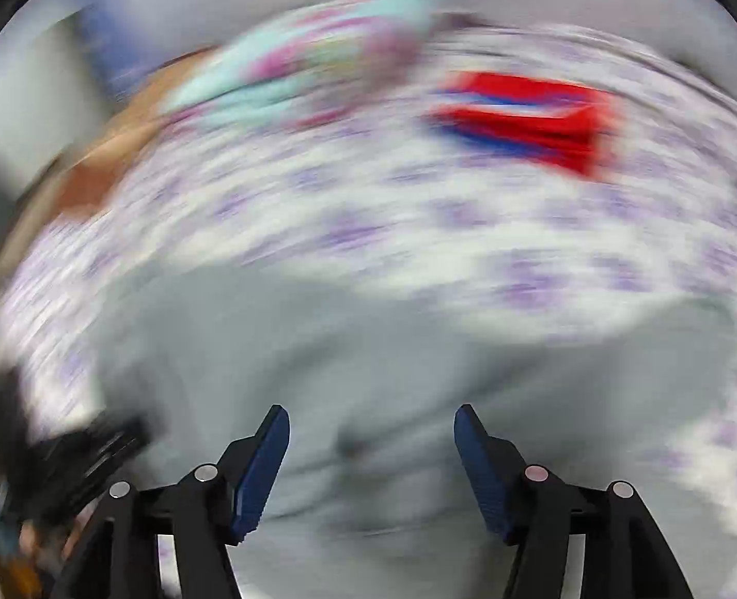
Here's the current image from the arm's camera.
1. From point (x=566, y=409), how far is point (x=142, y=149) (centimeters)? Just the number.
78.9
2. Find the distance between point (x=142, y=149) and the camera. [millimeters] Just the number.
489
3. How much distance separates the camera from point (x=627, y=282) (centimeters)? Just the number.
20.4
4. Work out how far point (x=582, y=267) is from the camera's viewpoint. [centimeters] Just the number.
22.0
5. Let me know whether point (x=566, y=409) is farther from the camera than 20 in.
No.
